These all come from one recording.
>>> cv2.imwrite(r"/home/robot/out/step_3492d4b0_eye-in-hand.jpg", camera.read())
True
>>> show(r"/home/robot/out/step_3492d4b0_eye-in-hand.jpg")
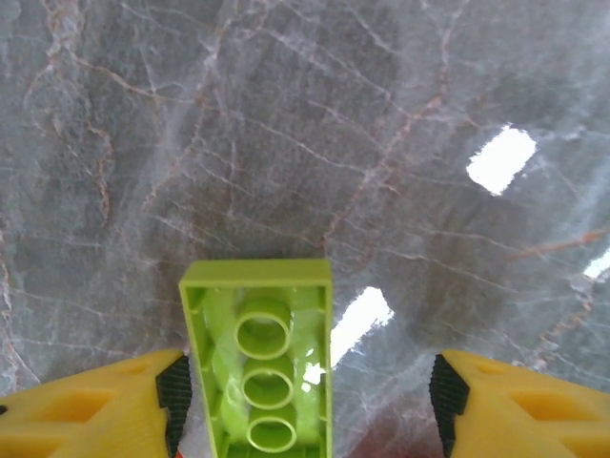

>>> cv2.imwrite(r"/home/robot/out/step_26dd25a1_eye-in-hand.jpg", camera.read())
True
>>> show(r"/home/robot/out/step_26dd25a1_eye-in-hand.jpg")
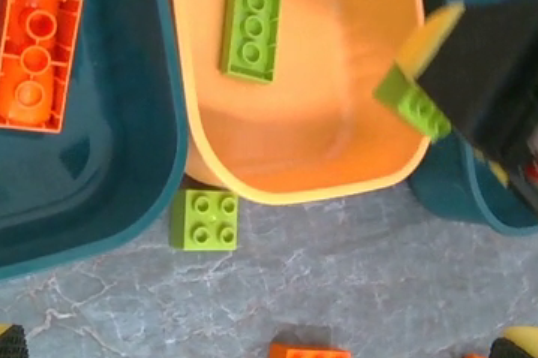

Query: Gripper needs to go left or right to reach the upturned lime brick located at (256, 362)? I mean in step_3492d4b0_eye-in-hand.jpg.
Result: Left
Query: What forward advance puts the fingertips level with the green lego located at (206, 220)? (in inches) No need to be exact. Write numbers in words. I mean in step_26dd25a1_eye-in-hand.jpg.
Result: Eight inches
